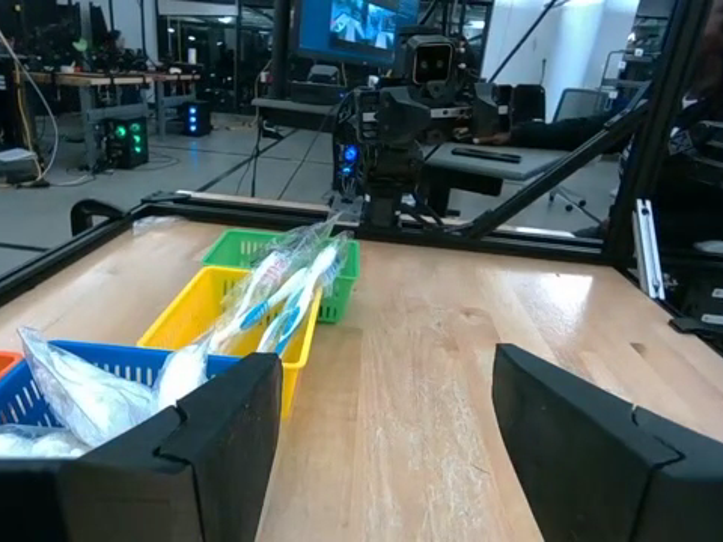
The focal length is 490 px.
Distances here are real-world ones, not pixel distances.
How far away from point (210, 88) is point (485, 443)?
599.7 centimetres

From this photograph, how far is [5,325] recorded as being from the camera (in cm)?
42.1

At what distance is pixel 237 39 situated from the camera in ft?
17.85

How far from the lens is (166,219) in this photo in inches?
28.81

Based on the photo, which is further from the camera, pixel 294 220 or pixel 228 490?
pixel 294 220

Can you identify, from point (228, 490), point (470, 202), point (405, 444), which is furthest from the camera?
point (470, 202)

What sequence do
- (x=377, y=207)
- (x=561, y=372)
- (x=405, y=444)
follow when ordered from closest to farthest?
(x=561, y=372) → (x=405, y=444) → (x=377, y=207)

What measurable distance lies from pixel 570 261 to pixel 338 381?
1.635ft

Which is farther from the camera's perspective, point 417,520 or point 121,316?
point 121,316

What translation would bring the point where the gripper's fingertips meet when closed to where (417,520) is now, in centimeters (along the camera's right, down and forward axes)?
(2.7, 12.5, 17.3)

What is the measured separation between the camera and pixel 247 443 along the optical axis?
78 millimetres

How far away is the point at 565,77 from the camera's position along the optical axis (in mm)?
4997

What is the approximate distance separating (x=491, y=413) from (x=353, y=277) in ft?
0.56

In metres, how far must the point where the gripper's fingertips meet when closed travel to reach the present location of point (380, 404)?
0.28

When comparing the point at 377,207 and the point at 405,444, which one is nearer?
the point at 405,444

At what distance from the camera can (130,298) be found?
0.49m

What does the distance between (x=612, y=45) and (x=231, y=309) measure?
5.62 m

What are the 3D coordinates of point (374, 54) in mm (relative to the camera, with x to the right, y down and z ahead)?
(34, -601, 1363)

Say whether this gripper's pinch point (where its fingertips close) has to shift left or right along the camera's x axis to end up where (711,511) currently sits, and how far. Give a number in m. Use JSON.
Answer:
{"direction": "right", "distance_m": 0.032}

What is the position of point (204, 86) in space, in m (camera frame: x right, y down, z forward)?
(-1.830, -2.140, 5.586)

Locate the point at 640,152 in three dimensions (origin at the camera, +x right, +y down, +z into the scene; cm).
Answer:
(38.8, -16.4, 69.4)

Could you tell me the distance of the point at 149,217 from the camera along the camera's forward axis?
727mm

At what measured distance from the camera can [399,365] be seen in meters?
0.44

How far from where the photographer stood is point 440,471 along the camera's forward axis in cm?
32.1

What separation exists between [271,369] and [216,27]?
6.16m

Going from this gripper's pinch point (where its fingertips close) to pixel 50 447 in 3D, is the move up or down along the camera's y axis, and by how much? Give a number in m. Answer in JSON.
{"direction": "down", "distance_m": 0.063}

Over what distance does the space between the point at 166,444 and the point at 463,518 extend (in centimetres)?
27.2
